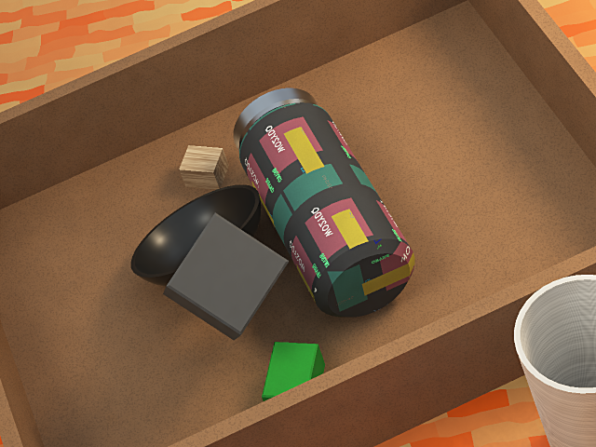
Tell me which of the block @ (204,167) and the surface at (228,446) is more distant from the lens.
Options: the block @ (204,167) | the surface at (228,446)

the block @ (204,167)

Estimate how far the surface at (220,49) lies from the jar @ (322,204) in the physical scene.
Options: 7 in | 4 in | 2 in

7 in

Say the depth of the jar @ (322,204).
Options: 15 in | 9 in | 22 in | 35 in

35 in

depth of the surface at (69,267)
Options: 22 in | 38 in

38 in

For this image, determine the depth of the surface at (288,117).
Options: 66 in | 118 in | 211 in | 37 in

37 in

How far are the block @ (204,167) and the surface at (354,249) from each other?
Options: 5 in | 6 in

6 in

farther from camera: the surface at (354,249) or the surface at (220,49)?
Options: the surface at (354,249) | the surface at (220,49)

the surface at (220,49)

In this image, is the surface at (111,123) over 24 in away from the camera?
Options: Yes | No

Yes

